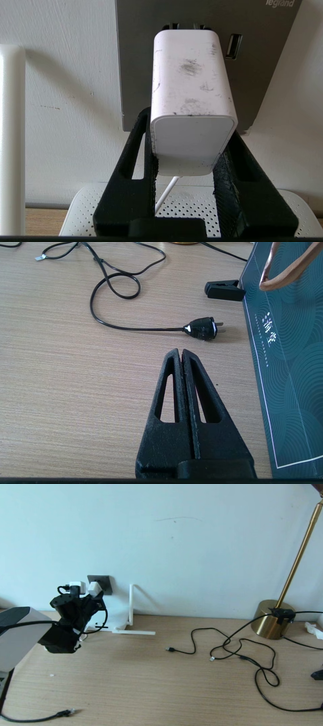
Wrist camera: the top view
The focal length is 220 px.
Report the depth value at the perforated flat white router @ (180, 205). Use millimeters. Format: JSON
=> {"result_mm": 202}
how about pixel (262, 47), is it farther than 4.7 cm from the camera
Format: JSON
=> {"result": true}
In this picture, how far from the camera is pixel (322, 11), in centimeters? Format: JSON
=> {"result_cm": 11.0}
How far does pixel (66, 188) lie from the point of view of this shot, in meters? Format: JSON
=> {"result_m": 0.207}
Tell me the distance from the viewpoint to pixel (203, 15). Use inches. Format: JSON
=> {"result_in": 4.1}
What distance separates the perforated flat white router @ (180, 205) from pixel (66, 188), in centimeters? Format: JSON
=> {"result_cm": 10.9}
